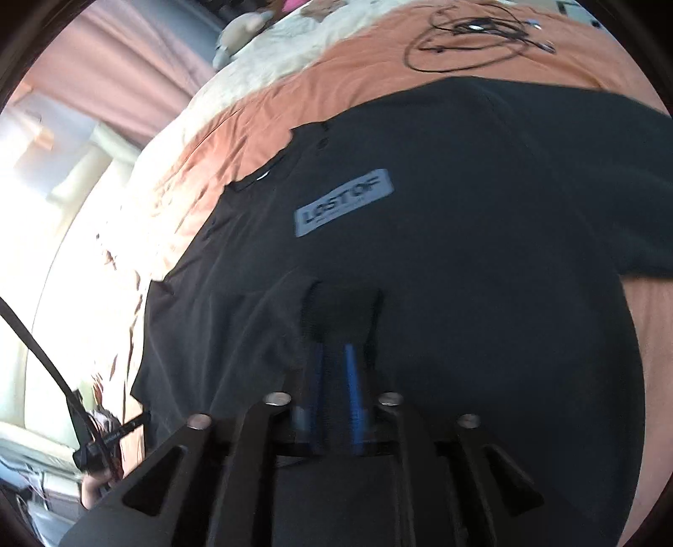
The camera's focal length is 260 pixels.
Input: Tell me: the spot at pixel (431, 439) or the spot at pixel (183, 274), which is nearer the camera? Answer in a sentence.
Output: Between the spot at pixel (431, 439) and the spot at pixel (183, 274), the one closer to the camera is the spot at pixel (431, 439).
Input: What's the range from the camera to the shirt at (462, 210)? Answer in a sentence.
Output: The depth of the shirt at (462, 210) is 14.7 centimetres.
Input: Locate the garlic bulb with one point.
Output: I'd need a view that shows the garlic bulb, and this one doesn't.
